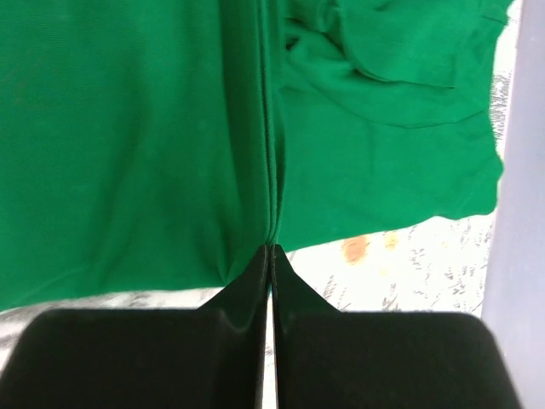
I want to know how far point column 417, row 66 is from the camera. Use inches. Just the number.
8.8

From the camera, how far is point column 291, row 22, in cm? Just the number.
18.2

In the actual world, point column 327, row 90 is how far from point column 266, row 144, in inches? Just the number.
2.4

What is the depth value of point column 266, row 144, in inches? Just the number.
6.7

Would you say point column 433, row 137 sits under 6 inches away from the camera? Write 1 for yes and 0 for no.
0

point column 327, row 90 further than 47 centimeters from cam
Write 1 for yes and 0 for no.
0

